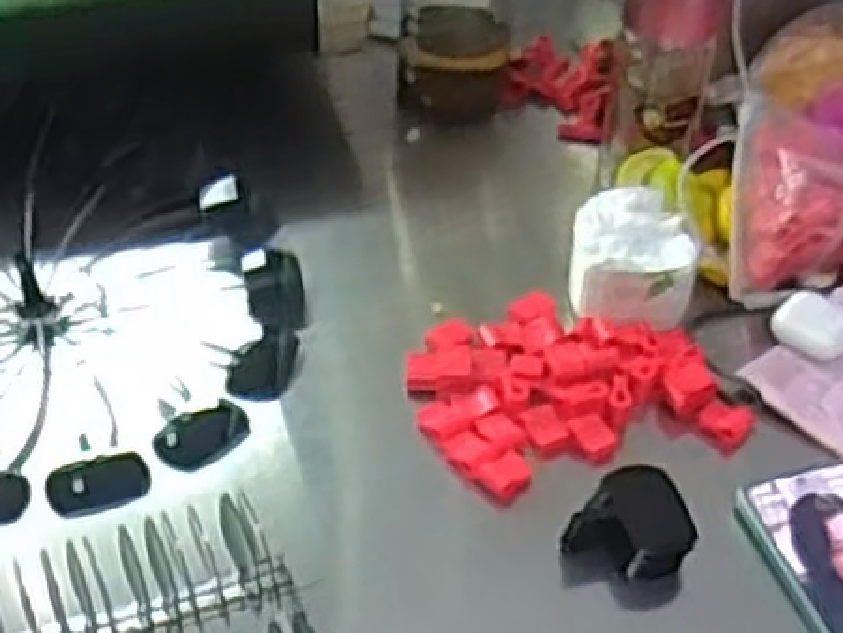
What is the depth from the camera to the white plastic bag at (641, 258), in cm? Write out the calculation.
Opposite edges: (632, 186), (632, 323)
Real size parallel to the image plane ~ 8.7 cm
Size in pixels = 323 - 186 = 137 px
Focal length ~ 1280 px
Distance = focal length * real size / size in pixels = 1280 * 8.7 / 137 = 81.3 cm
